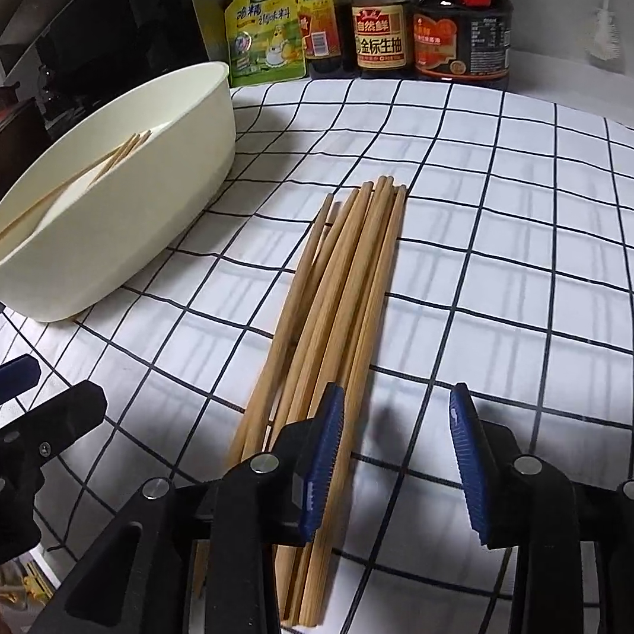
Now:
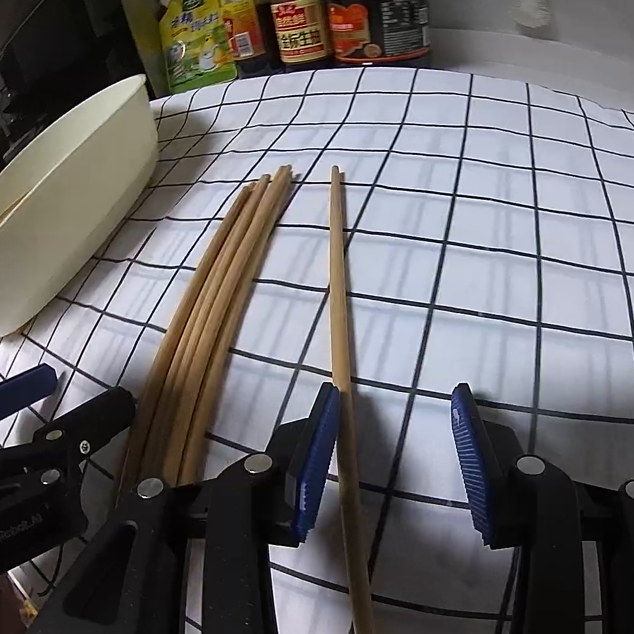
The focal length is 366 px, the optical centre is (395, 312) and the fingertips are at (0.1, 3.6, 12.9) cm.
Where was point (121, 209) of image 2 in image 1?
[201, 200]
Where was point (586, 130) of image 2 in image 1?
out of view
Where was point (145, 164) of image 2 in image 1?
[227, 155]
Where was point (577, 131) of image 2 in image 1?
out of view
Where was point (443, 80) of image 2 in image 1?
[529, 106]
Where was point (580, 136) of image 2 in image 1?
out of view
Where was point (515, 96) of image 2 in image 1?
[596, 131]
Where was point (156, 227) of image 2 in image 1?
[244, 223]
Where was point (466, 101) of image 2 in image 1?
[553, 131]
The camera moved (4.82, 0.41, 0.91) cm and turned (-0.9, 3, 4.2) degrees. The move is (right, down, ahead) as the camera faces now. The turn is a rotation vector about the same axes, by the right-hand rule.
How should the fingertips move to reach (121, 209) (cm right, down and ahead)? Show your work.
Match in image 1: (201, 200)
Lens distortion: too large to triangulate
Estimated depth ≈ 20.3 cm
Right of the camera ≈ -20.0 cm
Down from the camera ≈ -7.5 cm
Offset = (right, down, depth) - fingertips = (-20.0, -7.5, 20.3) - (0.1, 3.6, 12.9) = (-20.1, -11.1, 7.4) cm
Between the fingers? no
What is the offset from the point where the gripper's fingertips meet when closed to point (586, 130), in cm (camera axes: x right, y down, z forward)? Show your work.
Match in image 1: out of view, so can't triangulate
Estimated depth ≈ 22.7 cm
Right of the camera ≈ 14.6 cm
Down from the camera ≈ -13.9 cm
Offset = (right, down, depth) - fingertips = (14.6, -13.9, 22.7) - (0.1, 3.6, 12.9) = (14.5, -17.5, 9.8) cm
Between the fingers? no
